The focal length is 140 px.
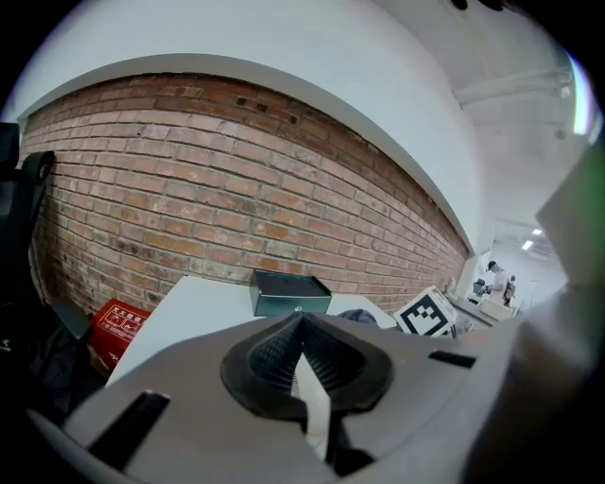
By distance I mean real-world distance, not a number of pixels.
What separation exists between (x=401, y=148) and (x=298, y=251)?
585 millimetres

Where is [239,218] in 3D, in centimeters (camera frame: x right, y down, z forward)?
(-20.3, -7.5, 43.8)

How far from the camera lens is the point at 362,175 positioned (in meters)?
0.552

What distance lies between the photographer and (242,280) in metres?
0.481

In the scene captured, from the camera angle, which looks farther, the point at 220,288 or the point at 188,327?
the point at 220,288

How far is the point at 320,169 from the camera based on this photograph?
490 mm

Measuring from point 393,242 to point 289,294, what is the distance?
636mm

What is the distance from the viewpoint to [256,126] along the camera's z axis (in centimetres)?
38.6

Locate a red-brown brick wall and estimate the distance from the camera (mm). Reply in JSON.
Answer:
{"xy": [236, 189], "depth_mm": 416}

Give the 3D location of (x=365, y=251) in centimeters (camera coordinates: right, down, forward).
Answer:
(29.9, 4.7, 64.2)

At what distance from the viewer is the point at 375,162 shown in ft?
1.839

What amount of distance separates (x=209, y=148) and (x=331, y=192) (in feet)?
1.474

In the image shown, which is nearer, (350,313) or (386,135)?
(350,313)

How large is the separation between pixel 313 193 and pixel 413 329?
1.556 feet

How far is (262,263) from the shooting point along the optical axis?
1.615 ft

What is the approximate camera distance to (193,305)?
303 mm

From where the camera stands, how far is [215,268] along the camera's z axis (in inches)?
17.39

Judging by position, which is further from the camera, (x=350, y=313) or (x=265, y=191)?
(x=265, y=191)
